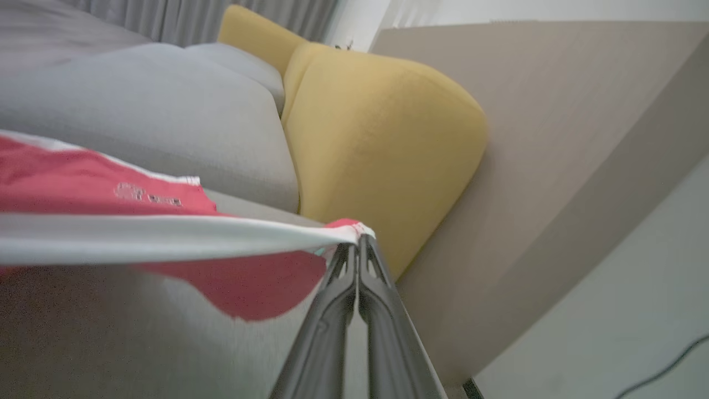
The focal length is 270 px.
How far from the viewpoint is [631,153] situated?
427 mm

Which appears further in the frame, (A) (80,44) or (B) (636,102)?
(A) (80,44)

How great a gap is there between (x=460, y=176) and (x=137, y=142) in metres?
0.62

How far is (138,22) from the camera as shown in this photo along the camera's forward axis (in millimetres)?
2548

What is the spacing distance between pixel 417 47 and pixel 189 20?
9.263 ft

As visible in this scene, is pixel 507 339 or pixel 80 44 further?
pixel 80 44

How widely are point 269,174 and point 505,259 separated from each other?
20.35 inches

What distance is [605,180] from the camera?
1.465 ft

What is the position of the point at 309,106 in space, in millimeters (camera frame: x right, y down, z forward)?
(-157, -401, 947)

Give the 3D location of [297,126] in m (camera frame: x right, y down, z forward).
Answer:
(-0.219, -0.367, 1.046)

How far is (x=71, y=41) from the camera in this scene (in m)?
1.62

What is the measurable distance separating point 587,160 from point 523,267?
0.715 ft

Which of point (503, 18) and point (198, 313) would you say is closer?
point (198, 313)

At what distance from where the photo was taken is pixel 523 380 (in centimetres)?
65.7

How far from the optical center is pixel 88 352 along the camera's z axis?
16.2cm

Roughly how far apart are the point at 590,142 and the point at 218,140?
2.271 feet

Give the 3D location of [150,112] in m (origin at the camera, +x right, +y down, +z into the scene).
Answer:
(-0.396, -0.212, 0.518)

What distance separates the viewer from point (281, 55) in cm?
230.2

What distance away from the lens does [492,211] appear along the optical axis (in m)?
0.57

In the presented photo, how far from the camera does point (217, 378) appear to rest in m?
0.19

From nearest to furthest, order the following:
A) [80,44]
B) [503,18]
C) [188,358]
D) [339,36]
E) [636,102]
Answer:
1. [188,358]
2. [636,102]
3. [503,18]
4. [80,44]
5. [339,36]

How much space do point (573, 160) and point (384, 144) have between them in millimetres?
329

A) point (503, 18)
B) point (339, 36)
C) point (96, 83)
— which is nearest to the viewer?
point (96, 83)
